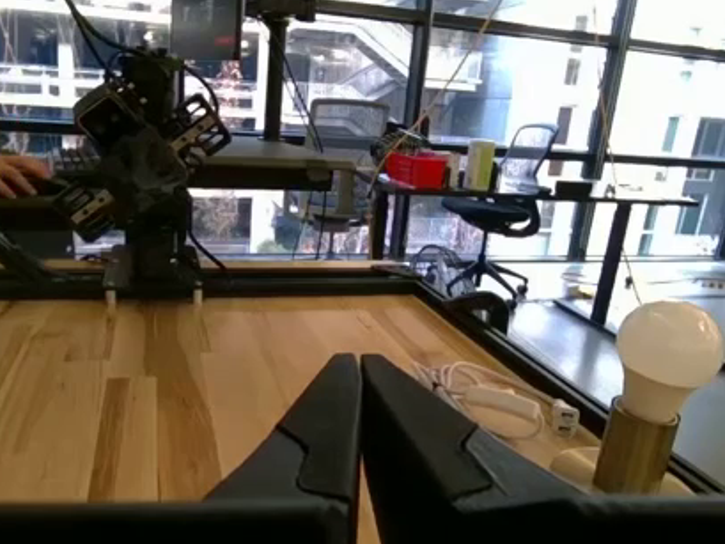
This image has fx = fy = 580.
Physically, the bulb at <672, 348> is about 76 mm in length.
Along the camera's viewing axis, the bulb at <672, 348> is 339 mm out.
